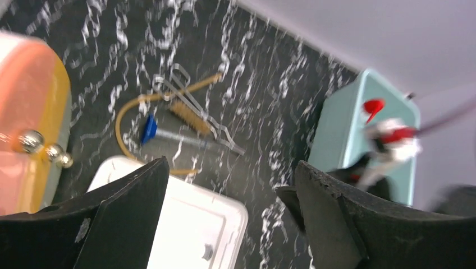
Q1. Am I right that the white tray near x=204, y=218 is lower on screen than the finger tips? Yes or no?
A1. Yes.

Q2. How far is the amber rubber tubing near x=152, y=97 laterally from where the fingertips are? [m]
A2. left: 0.157

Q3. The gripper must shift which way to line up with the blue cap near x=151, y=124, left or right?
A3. left

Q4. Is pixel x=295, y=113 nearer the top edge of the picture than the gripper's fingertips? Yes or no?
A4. Yes.

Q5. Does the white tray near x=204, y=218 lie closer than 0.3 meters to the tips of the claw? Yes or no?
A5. No.

